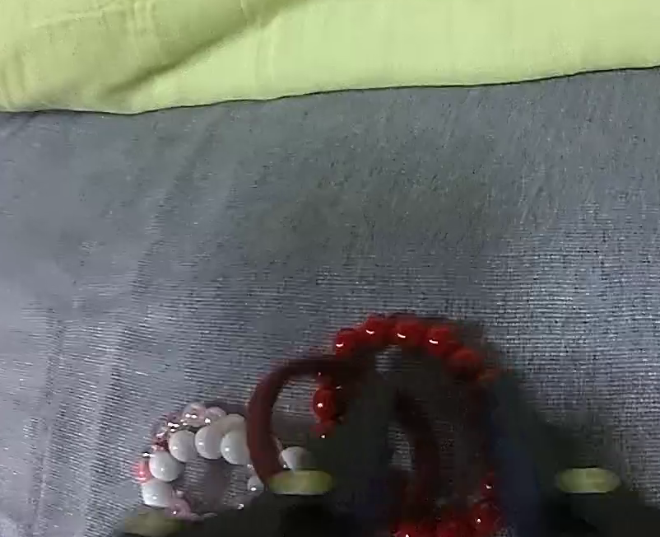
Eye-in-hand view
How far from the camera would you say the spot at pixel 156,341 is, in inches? 7.0
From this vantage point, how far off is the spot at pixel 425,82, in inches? 7.6
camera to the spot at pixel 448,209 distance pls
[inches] 6.4
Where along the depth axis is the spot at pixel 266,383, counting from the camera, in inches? 5.6
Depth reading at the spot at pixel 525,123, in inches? 6.6
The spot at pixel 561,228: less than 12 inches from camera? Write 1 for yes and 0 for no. 1
